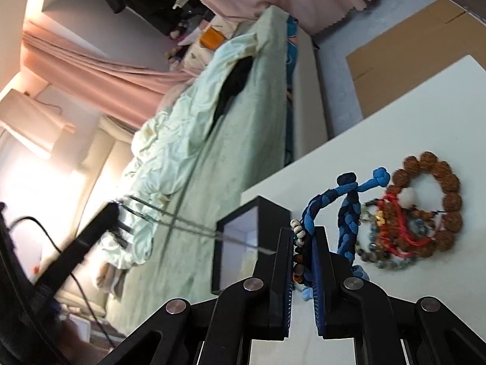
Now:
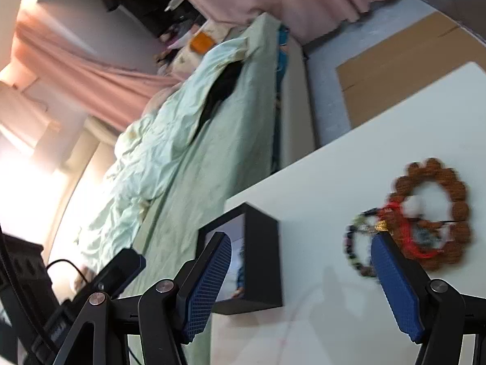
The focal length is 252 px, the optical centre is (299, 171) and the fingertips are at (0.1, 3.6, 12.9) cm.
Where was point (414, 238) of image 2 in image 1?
[410, 227]
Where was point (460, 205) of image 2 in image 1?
[451, 197]
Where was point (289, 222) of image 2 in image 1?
[301, 212]
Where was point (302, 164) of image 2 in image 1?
[312, 157]
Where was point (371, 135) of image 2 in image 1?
[373, 129]
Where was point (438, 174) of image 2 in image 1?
[432, 167]
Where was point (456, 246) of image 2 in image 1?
[447, 235]
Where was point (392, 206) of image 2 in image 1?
[389, 198]
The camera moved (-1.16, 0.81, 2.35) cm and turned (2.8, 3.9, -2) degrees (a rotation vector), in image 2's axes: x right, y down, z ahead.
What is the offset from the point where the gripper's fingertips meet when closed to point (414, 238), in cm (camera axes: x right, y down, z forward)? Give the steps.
Match in image 1: (410, 227)
Lens distortion: too large to triangulate
Depth ≈ 17.5 cm
Right of the camera ≈ 8.9 cm
Down from the camera ≈ 5.2 cm
Offset = (right, down, depth) − fingertips = (8.9, 5.2, 17.5) − (0.1, 3.6, 12.9) = (8.8, 1.6, 4.6) cm
Between the fingers? no
